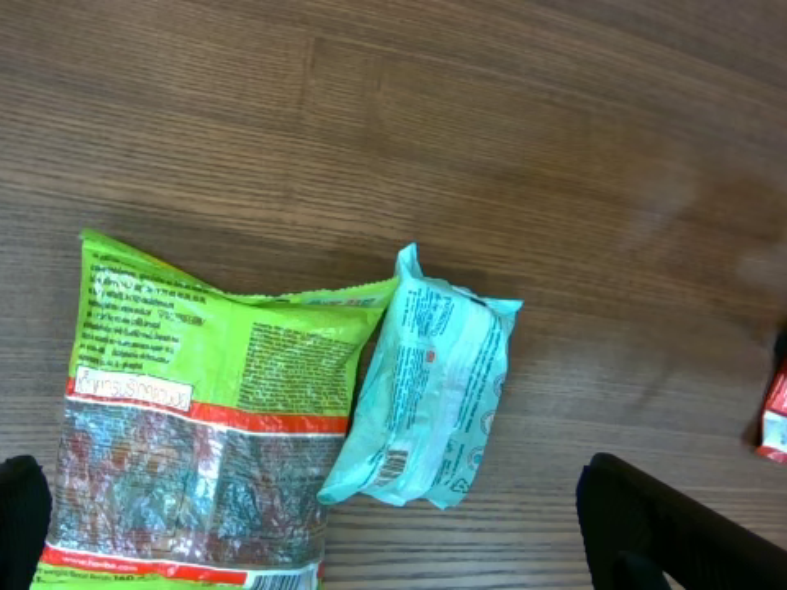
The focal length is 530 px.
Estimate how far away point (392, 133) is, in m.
0.278
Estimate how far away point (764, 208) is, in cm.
35.1
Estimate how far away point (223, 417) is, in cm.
23.1
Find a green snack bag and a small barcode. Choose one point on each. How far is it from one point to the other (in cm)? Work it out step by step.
Green snack bag: at (210, 377), depth: about 22.9 cm
Small barcode: at (397, 458), depth: about 24.6 cm
Gap in the image plane: about 9.2 cm
Depth gap = 24.6 - 22.9 = 1.7 cm
Distance = sqrt(gap in the image plane^2 + depth gap^2) = sqrt(9.2^2 + 1.7^2) = 9.4 cm
